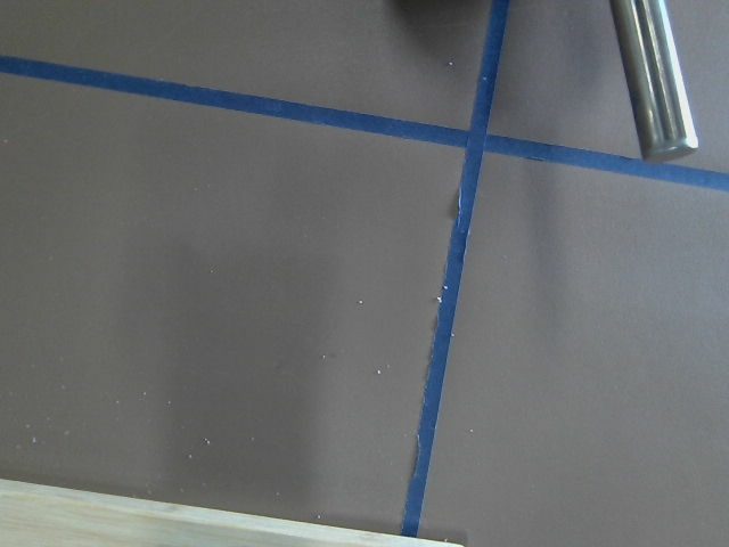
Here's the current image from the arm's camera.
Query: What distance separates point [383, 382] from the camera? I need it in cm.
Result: About 31.7 cm.
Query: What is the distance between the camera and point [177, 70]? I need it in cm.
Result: About 31.0 cm.
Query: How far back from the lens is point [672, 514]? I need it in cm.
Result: About 31.9 cm.
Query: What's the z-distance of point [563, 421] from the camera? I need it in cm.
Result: About 31.7 cm.
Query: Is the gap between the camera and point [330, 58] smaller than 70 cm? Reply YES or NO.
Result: YES.
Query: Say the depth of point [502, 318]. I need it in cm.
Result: About 31.5 cm.
